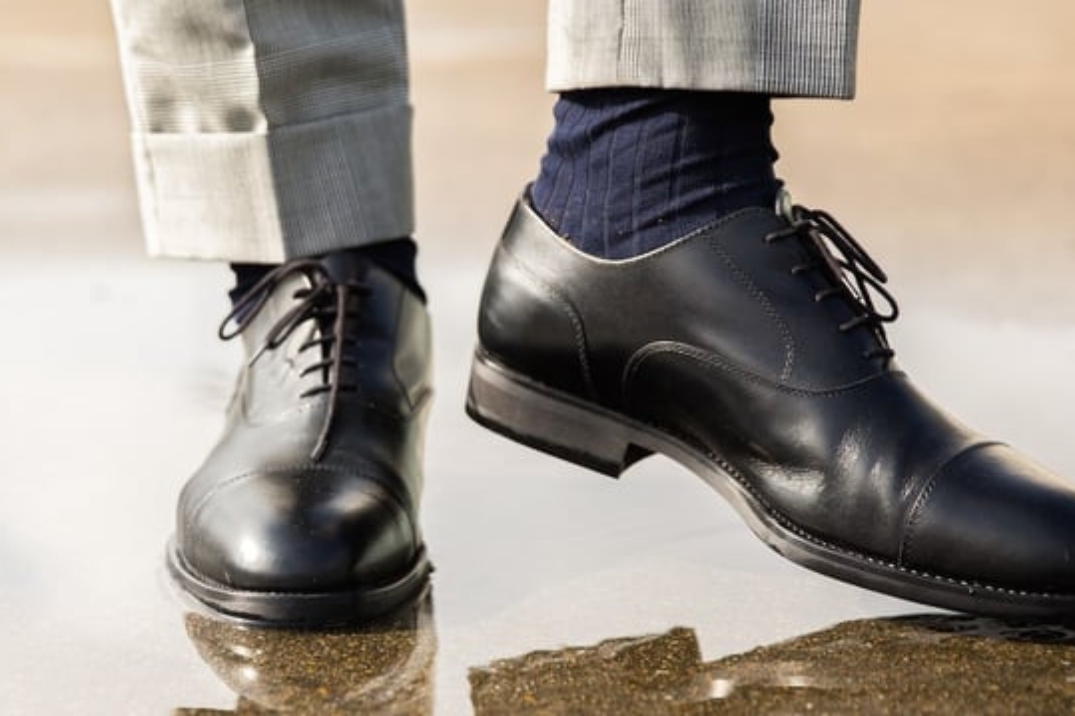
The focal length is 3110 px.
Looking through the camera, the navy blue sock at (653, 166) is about 4.1 feet away.
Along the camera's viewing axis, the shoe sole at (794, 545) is 4.0 feet out.
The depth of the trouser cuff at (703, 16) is 4.0 feet.
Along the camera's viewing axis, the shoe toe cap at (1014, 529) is 3.8 feet out.
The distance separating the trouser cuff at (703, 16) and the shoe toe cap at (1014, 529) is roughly 0.8 feet.
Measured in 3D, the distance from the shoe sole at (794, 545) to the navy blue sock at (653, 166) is 0.5 feet.
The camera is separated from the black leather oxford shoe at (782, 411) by 4.0 feet.
